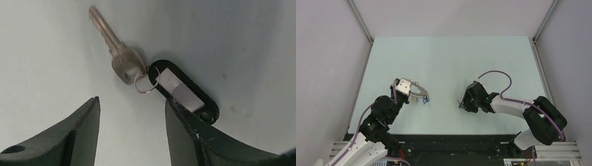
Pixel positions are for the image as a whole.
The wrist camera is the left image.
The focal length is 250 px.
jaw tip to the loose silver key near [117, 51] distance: 3.4 centimetres
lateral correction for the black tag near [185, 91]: Right
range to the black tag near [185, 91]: 14.0 centimetres
